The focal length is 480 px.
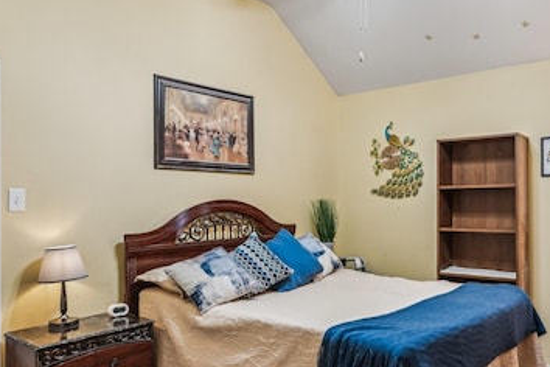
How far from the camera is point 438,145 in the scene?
3.94 meters

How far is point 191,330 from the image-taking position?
9.37ft

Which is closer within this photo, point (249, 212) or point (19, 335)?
point (19, 335)

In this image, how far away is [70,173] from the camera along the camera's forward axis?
10.4ft

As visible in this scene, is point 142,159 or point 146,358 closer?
point 146,358

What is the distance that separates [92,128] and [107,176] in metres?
0.32

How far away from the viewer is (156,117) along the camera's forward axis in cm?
358

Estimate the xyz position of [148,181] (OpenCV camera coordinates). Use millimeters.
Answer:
(-872, -11, 3537)

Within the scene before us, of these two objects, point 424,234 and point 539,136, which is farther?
point 424,234

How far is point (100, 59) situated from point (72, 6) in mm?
335

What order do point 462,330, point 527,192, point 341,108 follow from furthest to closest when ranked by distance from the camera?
1. point 341,108
2. point 527,192
3. point 462,330

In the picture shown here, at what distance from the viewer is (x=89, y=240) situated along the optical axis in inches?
127

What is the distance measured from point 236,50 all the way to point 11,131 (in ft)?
6.02

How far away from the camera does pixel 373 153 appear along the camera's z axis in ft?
15.4

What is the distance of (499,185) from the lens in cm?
360

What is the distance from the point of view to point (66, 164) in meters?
3.15

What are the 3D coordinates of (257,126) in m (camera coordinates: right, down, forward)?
(-0.14, -0.49, 4.27)

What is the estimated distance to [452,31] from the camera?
372cm

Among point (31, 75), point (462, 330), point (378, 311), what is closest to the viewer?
point (462, 330)

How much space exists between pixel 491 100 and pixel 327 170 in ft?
5.68

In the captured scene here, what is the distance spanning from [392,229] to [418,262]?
407 millimetres

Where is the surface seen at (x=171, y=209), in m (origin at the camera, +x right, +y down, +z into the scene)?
(-0.74, 0.19, 3.65)

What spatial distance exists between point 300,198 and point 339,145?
79cm
